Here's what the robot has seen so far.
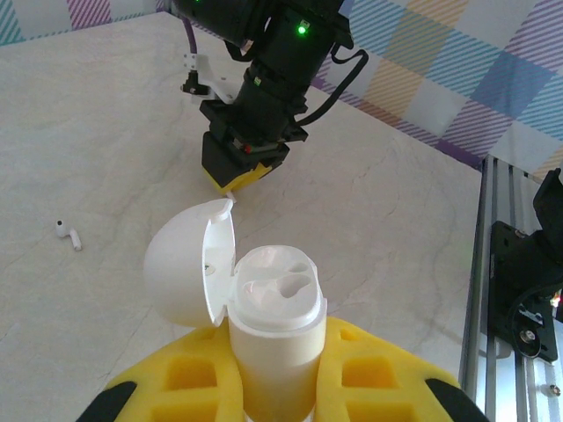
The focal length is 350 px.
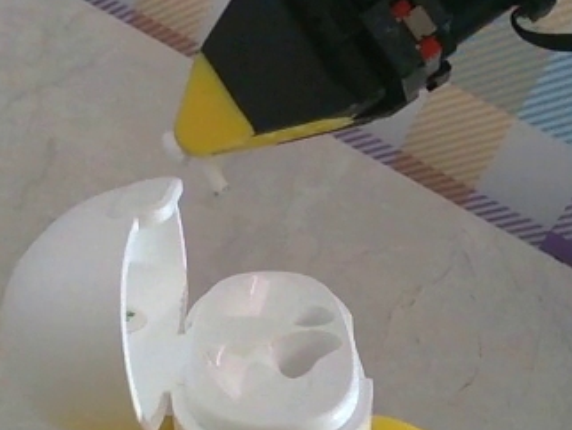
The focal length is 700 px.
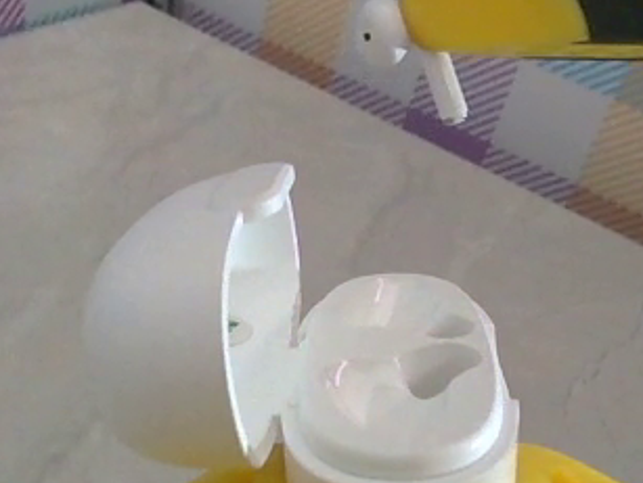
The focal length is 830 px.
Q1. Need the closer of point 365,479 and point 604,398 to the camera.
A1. Point 365,479

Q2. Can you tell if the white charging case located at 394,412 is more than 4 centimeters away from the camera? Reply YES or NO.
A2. YES

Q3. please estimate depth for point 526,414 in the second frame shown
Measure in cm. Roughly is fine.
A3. 45 centimeters

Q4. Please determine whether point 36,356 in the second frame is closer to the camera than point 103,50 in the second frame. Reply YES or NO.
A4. YES

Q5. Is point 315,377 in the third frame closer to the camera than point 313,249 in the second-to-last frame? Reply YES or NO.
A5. YES

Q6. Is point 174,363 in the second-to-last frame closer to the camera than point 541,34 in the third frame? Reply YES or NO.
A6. YES

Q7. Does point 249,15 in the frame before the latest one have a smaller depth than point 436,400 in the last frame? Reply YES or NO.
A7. NO

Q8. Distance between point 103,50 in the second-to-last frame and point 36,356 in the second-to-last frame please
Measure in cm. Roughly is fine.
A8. 64 centimeters

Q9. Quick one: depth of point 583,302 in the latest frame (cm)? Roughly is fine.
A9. 56 centimeters

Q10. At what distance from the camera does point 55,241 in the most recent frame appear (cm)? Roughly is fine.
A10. 50 centimeters

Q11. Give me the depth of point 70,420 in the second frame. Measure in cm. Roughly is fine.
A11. 7 centimeters

